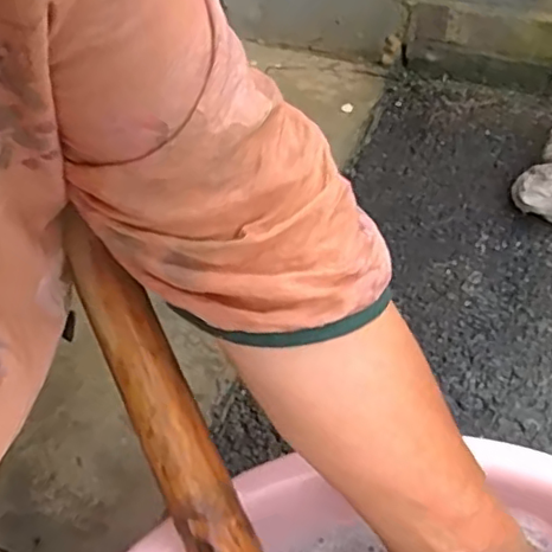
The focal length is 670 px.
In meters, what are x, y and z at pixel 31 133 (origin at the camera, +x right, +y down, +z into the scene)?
(-0.082, -0.048, 0.234)

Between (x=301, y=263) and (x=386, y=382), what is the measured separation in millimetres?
65

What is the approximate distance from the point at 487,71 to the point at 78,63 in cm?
83.8

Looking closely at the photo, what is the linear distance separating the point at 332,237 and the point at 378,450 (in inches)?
3.79

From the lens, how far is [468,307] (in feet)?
2.21

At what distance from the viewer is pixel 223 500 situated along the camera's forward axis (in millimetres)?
337

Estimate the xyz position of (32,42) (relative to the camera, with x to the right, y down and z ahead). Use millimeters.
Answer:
(-67, -65, 192)

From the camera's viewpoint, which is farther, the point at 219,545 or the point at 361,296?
the point at 219,545

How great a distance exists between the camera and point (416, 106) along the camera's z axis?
92.2 cm

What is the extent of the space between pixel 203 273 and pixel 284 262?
1.36 inches

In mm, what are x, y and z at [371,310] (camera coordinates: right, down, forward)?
(43, 15, 295)

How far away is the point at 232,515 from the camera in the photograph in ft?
1.11

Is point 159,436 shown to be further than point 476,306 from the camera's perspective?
No

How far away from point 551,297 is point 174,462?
0.48m

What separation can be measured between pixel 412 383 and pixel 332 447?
0.05 metres

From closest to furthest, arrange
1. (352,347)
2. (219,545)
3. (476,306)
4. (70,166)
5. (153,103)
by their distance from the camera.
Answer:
(153,103) → (70,166) → (352,347) → (219,545) → (476,306)

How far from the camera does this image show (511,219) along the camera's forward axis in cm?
76.4

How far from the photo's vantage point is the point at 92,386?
620 mm

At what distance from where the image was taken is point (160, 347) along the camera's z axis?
34.3 centimetres

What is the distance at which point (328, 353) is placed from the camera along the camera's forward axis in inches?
11.48

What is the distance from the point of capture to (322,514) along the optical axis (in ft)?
1.39

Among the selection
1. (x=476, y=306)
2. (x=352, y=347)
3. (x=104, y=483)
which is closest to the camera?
(x=352, y=347)

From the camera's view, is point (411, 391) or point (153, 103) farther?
point (411, 391)
